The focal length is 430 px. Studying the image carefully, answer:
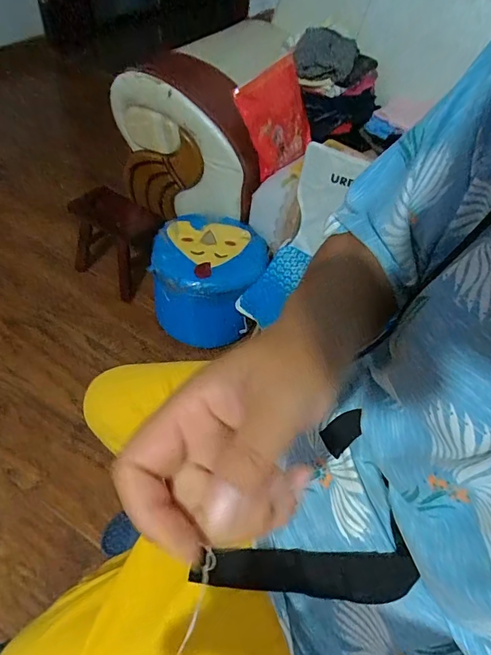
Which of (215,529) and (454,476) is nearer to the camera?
(215,529)

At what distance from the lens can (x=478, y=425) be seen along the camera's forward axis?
248 mm

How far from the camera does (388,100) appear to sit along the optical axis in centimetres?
134.6

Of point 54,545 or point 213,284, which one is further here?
point 213,284

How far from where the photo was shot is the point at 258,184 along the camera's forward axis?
1.212 meters

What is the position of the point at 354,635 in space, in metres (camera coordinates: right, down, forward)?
(0.086, 0.243, 0.339)

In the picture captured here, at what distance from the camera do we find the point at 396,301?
0.355 m

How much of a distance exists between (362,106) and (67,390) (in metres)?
1.193

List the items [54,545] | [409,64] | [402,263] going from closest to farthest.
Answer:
[402,263], [54,545], [409,64]

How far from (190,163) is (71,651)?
109.5 centimetres

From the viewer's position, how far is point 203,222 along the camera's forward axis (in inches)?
47.79

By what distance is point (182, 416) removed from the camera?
178mm

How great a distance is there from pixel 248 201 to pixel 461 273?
1016mm

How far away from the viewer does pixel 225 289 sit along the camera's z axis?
1.079 metres

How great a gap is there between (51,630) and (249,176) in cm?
108.1

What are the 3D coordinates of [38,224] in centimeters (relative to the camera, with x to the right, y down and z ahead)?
(-70.1, -34.8, 145.4)

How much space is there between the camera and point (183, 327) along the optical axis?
112.9 cm

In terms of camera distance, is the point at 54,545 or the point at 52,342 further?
the point at 52,342

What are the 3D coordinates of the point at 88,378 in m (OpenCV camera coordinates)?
(-0.422, 0.138, 1.152)

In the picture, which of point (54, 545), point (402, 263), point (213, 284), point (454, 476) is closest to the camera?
point (454, 476)

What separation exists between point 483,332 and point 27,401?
1.142m

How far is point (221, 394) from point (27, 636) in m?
0.438

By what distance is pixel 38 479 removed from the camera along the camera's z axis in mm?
999
